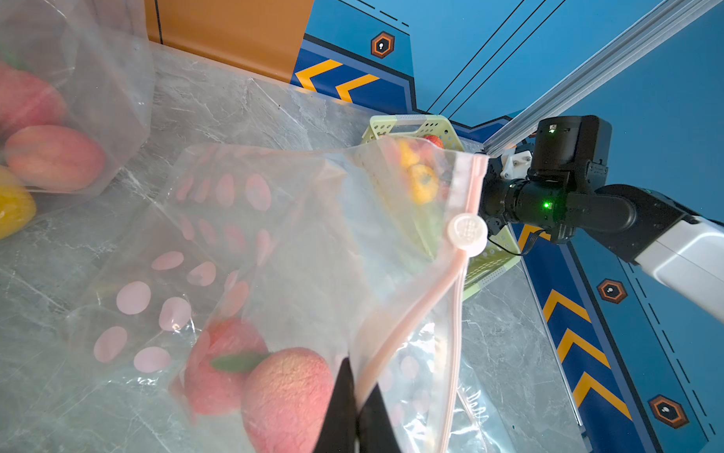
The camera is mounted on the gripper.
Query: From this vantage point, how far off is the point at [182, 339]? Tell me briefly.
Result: 27.6 centimetres or so.
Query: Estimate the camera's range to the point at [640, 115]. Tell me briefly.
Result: Approximately 52.4 centimetres.
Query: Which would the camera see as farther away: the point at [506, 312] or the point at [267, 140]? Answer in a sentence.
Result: It would be the point at [506, 312].
